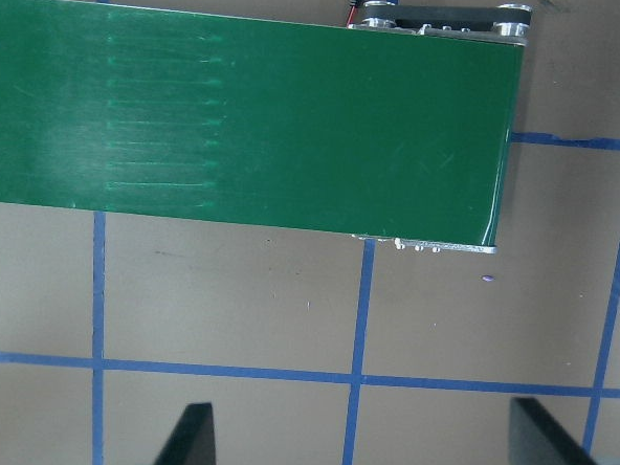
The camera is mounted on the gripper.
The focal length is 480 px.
From the lens, the surface at 322,227 is about thirty-seven centimetres away.
Of the surface at 1,151 and the surface at 486,461, the one with the larger depth is the surface at 486,461.
The distance from the camera to the surface at 241,172 is thirty-six centimetres.
The camera depth at the surface at 90,302 is forty-six centimetres.
